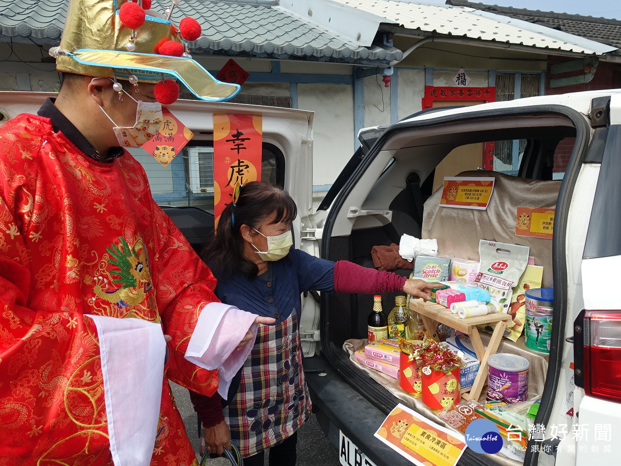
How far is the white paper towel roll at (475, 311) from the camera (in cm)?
225.6
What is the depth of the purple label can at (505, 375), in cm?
202.7
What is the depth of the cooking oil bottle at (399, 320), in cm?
274.2
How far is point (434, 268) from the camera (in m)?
2.809
